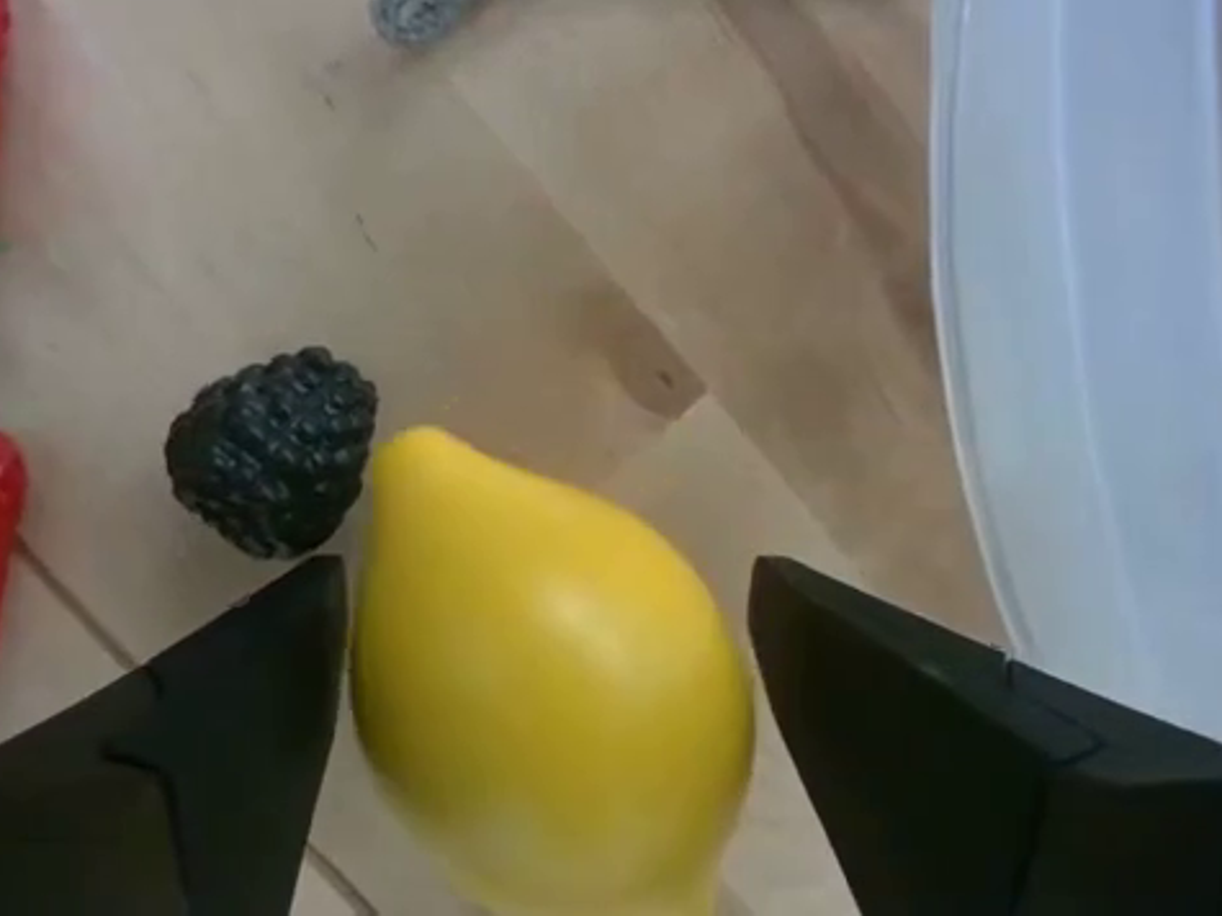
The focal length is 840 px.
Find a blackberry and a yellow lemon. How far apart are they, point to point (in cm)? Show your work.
Blackberry: pixel (276, 425), depth ≈ 10.1 cm
Yellow lemon: pixel (556, 701), depth ≈ 8.3 cm
Difference across the image ≈ 4.3 cm
Depth difference = 10.1 − 8.3 = 1.8 cm
Total distance = √(difference across the image² + depth difference²) = √(4.3² + 1.8²) = 4.7 cm
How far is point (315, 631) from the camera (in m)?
0.087
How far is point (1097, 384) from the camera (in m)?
0.114
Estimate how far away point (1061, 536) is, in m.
0.114
